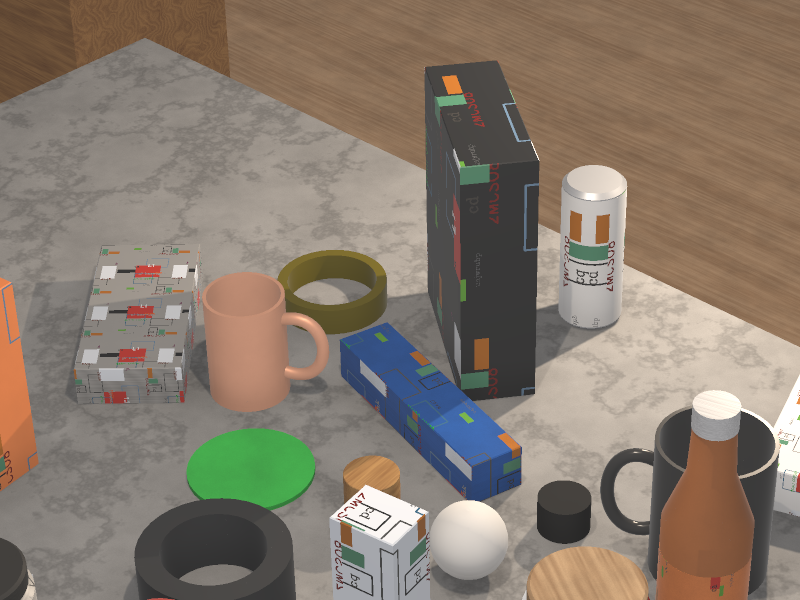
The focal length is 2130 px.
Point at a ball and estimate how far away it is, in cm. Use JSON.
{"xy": [468, 540], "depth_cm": 149.8}
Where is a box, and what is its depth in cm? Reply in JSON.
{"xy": [431, 413], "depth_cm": 163.4}
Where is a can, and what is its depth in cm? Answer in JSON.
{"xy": [592, 246], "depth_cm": 173.5}
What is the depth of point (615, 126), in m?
3.52
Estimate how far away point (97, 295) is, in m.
1.78
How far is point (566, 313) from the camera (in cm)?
178.6
